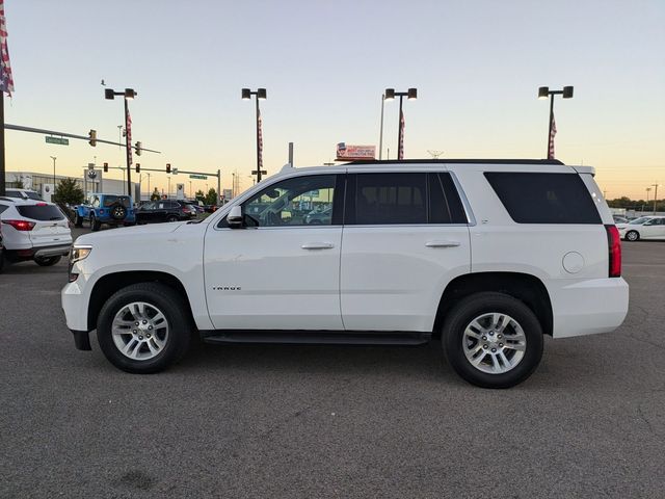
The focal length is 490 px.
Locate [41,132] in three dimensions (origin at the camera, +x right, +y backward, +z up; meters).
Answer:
(-14.34, -24.09, 5.75)

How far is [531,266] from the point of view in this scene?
164 inches

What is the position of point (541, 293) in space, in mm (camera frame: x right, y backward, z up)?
(1852, -4332, -391)

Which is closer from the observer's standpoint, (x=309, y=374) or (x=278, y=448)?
(x=278, y=448)

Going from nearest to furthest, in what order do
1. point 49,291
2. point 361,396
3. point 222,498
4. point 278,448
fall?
point 222,498, point 278,448, point 361,396, point 49,291

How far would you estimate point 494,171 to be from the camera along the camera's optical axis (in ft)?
14.3

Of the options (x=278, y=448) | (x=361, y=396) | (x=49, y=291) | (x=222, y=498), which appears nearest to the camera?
(x=222, y=498)

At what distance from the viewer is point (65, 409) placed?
376cm

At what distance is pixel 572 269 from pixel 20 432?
437 centimetres

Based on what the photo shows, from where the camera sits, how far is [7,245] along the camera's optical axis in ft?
34.0

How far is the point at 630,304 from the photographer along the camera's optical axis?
8.18 metres

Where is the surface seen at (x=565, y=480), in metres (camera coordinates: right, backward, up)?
(1.35, -2.84, -1.34)

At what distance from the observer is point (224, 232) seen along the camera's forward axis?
14.4 ft

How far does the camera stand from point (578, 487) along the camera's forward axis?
277 cm

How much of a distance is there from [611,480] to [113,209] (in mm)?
25810

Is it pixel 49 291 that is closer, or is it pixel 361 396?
pixel 361 396

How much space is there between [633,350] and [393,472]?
12.9 feet

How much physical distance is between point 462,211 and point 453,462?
2111 millimetres

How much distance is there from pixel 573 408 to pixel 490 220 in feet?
5.35

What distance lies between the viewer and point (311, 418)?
3.65m

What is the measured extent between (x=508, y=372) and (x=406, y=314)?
39.3 inches

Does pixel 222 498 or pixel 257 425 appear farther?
pixel 257 425

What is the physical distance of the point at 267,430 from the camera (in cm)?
343
